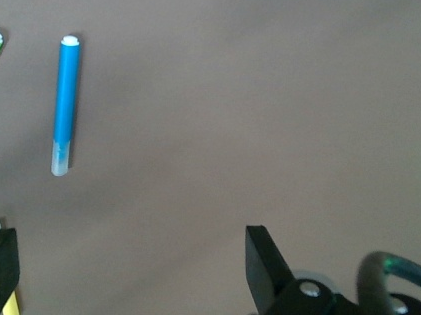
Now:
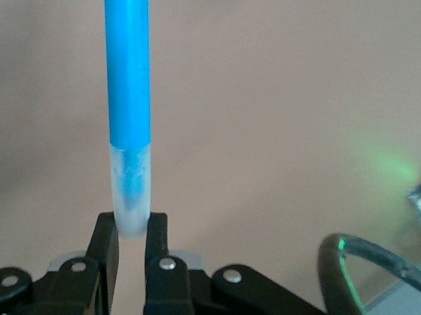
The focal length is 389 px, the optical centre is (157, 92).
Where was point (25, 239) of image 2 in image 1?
[97, 195]
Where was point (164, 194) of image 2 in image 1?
[236, 175]
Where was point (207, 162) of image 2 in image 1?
[285, 148]
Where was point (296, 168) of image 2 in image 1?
[385, 175]
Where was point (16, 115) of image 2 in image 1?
[107, 64]
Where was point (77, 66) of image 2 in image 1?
[168, 24]
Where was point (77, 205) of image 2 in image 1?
[149, 169]
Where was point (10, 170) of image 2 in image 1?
[94, 119]
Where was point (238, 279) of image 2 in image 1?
on the gripper
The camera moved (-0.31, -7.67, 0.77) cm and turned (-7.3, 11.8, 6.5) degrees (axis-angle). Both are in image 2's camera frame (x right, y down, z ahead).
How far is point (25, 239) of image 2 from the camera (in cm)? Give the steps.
Match in image 1: (97, 195)
Lens distortion: small
Without the rotation = (97, 195) rotated by (7.3, -11.8, -6.5) degrees = (24, 158)
Shift in y = 158 - 239 = -81 px
Pixels from centre = 158 - 92 = 66 px
Depth = (focal length · move down - pixels from centre · move ahead) / shift = (389 · (-7.67) - 66 · 0.77) / (-81) = (-2983.63 - 50.82) / (-81) = -3034.45 / (-81) = 37.5 cm
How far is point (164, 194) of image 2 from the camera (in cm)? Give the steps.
Match in image 1: (236, 175)
Lens distortion: small
Without the rotation = (236, 175) rotated by (7.3, -11.8, -6.5) degrees = (160, 118)
Shift in y = 118 - 194 = -76 px
Pixels from centre = 118 - 92 = 26 px
Depth = (focal length · move down - pixels from centre · move ahead) / shift = (389 · (-7.67) - 26 · 0.77) / (-76) = (-2983.63 - 20.02) / (-76) = -3003.65 / (-76) = 39.5 cm
